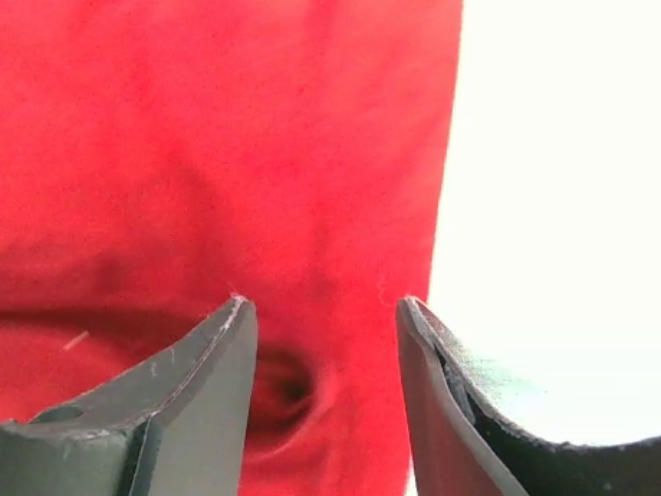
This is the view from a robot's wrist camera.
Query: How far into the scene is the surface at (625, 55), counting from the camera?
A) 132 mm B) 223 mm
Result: B
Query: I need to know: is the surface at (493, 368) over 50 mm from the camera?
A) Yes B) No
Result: A
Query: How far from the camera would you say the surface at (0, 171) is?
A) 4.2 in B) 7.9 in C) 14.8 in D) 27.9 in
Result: B
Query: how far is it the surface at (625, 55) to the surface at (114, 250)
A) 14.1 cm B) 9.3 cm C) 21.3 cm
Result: C
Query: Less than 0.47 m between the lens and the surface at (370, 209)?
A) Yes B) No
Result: A
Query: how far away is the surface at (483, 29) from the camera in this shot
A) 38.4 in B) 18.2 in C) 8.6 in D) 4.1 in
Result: C
